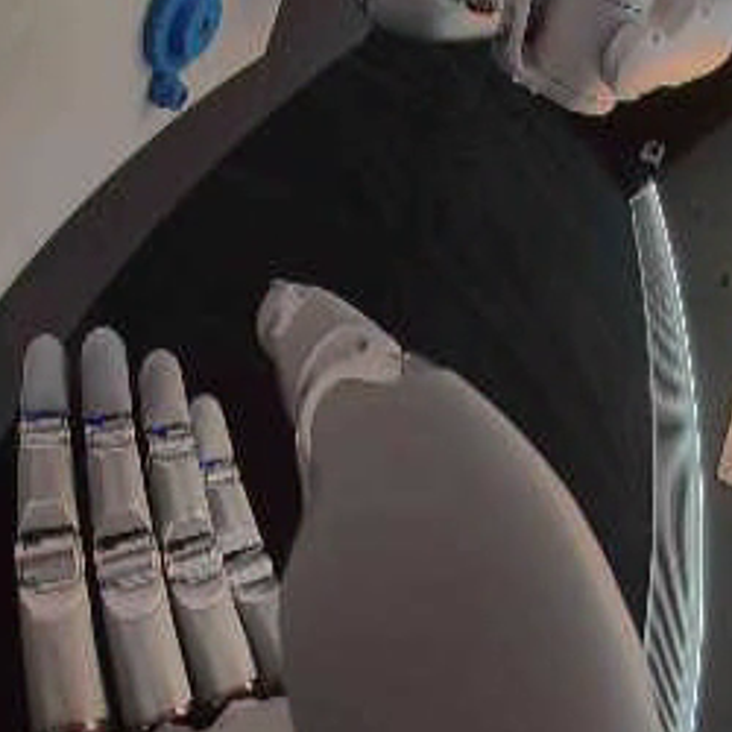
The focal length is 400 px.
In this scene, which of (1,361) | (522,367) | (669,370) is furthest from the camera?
(669,370)

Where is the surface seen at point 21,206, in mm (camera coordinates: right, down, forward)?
(-173, -76, 153)

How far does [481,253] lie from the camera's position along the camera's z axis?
117.1 centimetres

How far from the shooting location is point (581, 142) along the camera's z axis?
199.5 centimetres

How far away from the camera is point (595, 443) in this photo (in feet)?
3.870

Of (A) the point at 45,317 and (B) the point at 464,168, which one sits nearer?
(A) the point at 45,317

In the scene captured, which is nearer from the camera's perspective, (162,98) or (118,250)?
(162,98)

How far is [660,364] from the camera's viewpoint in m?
1.530

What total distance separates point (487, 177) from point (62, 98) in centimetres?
139.2

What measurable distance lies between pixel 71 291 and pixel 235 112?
0.780 feet

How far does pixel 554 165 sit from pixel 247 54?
1750 millimetres

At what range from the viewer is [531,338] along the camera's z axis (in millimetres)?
1160

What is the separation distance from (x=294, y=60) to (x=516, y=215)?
109.6 centimetres

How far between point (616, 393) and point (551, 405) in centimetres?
44.0

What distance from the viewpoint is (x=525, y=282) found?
123.5 cm

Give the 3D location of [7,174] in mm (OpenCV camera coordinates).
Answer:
(-163, -82, 132)

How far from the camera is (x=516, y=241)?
128.8 centimetres

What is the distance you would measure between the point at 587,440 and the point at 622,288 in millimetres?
831

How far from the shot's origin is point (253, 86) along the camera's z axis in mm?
389

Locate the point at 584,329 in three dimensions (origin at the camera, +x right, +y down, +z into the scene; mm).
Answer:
(795, -132, 1338)

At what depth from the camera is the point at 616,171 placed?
216.9 centimetres

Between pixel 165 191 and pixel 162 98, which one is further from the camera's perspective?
pixel 165 191

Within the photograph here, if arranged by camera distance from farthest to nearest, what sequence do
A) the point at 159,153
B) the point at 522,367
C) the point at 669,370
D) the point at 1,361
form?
the point at 669,370 → the point at 522,367 → the point at 159,153 → the point at 1,361
